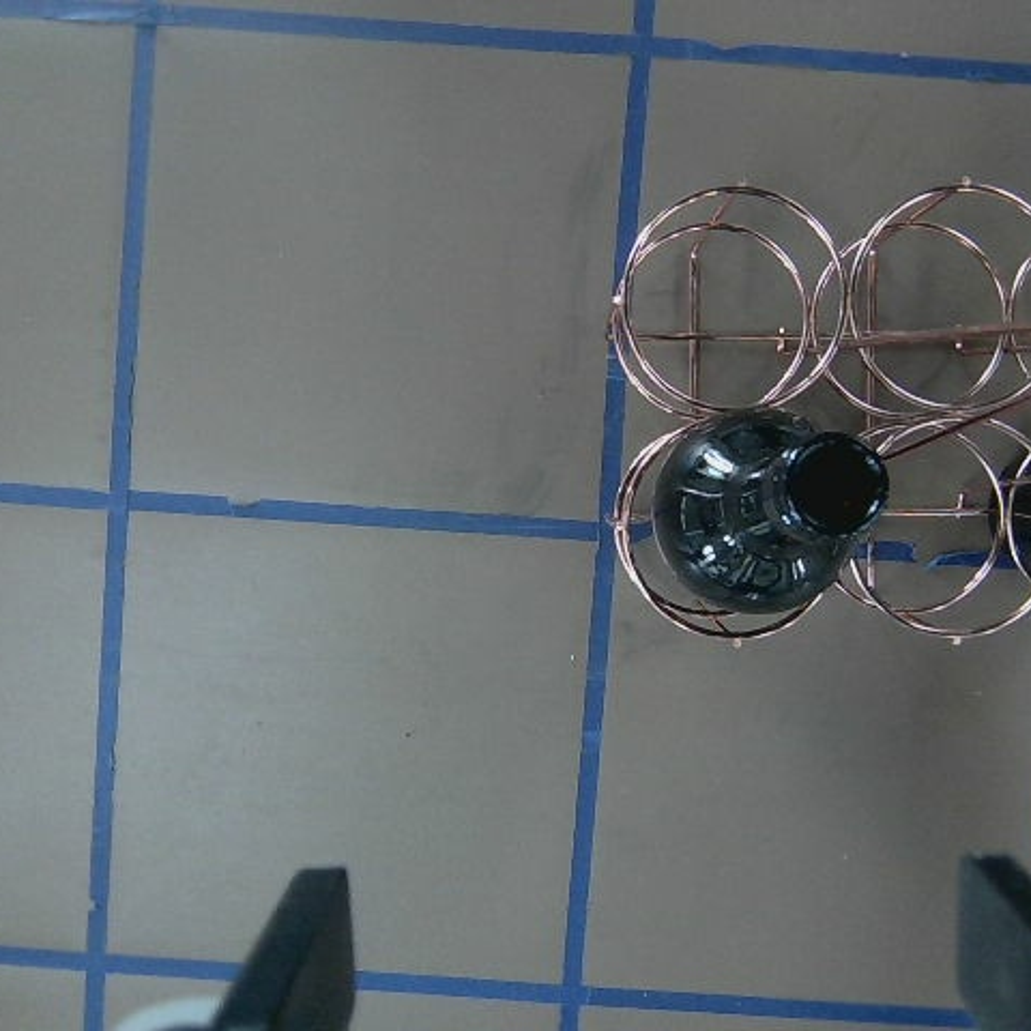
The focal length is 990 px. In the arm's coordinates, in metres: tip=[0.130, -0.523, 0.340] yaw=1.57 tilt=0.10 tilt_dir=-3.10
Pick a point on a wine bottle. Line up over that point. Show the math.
Wine bottle: pixel (767, 503)
Spot straight below the gripper: (604, 633)
Offset right in the image ≈ 0.041 m
Offset up in the image ≈ 0.062 m
Image right, in the arm's axes = (cos(yaw), sin(yaw)) = (cos(1.57), sin(1.57)) = (0.001, 1.000)
Image up, in the arm's axes = (-sin(yaw), cos(yaw)) = (-1.000, 0.001)
Move = offset right * image right + offset up * image up = 0.041 * (0.001, 1.000) + 0.062 * (-1.000, 0.001) = (-0.062, 0.041) m
New position = tip + move = (0.130, -0.523) + (-0.062, 0.041) = (0.068, -0.482) m
Distance to move = sqrt((-0.062)^2 + 0.041^2) = 0.074 m
Already lined up (within 0.02 m)? 0.074 >= 0.02, so no
